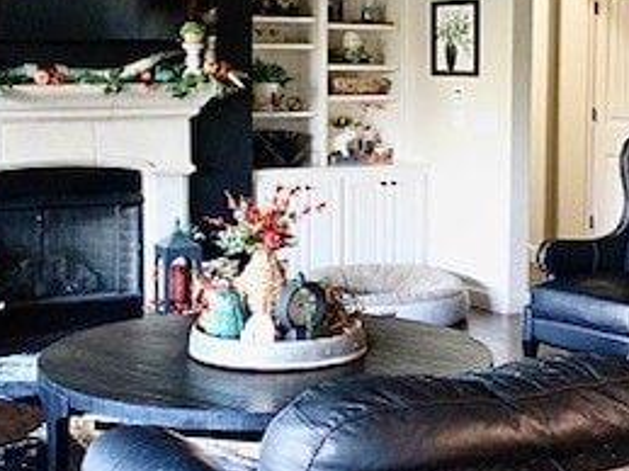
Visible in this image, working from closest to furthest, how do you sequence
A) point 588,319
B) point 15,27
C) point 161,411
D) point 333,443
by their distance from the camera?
point 333,443 → point 161,411 → point 588,319 → point 15,27

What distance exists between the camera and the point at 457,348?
14.9 feet

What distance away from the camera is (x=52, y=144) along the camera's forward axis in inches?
288

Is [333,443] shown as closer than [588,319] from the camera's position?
Yes

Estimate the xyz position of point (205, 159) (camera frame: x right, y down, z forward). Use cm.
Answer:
(-62, -44, 783)

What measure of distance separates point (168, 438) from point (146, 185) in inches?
193

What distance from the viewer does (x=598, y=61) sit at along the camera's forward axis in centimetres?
907

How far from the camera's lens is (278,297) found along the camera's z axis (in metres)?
4.35

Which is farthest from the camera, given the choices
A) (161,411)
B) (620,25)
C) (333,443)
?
(620,25)

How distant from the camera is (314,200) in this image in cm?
819

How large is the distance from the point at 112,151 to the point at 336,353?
11.4ft

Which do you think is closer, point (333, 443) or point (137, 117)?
point (333, 443)

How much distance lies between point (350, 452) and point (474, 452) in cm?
21

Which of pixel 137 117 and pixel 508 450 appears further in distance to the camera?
pixel 137 117

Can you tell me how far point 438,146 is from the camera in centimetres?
849

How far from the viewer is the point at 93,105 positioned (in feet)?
24.1

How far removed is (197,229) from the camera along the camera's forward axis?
784 centimetres

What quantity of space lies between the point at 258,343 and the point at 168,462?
1.67 m

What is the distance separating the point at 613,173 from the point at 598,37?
936 millimetres

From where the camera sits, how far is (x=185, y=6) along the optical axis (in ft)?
24.8

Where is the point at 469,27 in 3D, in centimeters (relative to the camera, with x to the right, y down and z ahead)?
(94, -126, 813)

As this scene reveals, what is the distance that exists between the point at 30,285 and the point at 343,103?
2.36 meters

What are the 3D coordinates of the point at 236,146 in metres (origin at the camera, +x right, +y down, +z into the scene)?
(-0.45, -0.52, 7.91)
